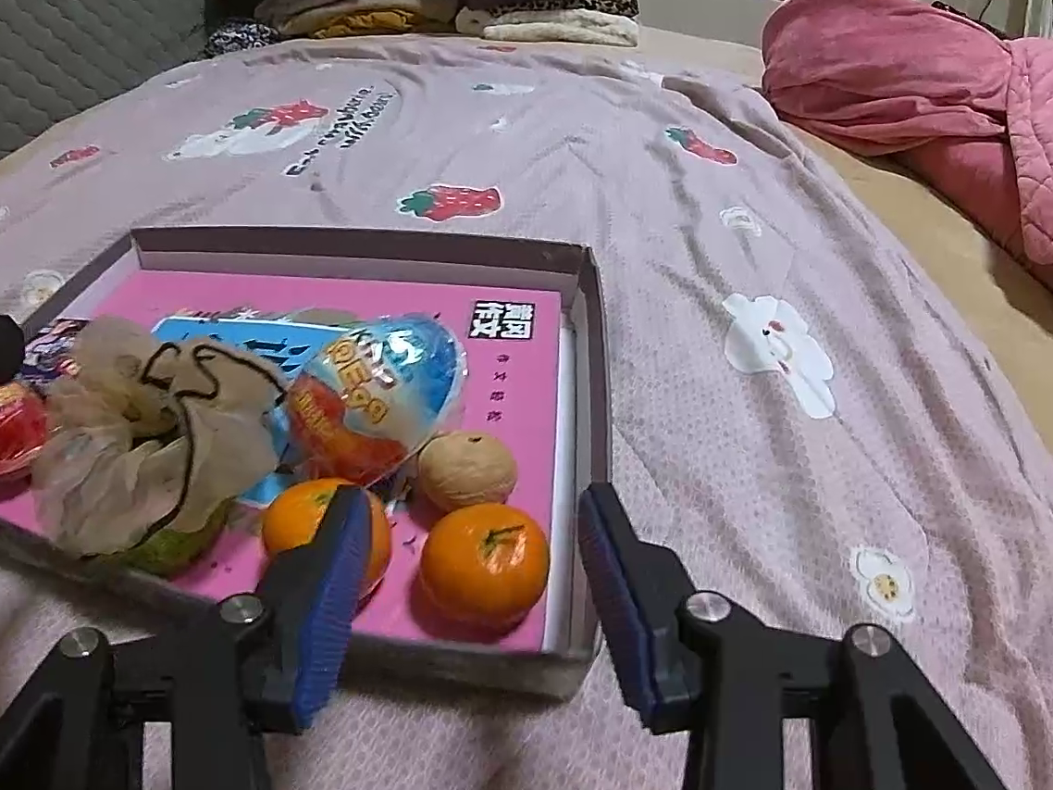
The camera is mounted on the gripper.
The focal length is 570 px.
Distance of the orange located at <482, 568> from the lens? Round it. 15 cm
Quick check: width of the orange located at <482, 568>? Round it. 4 cm
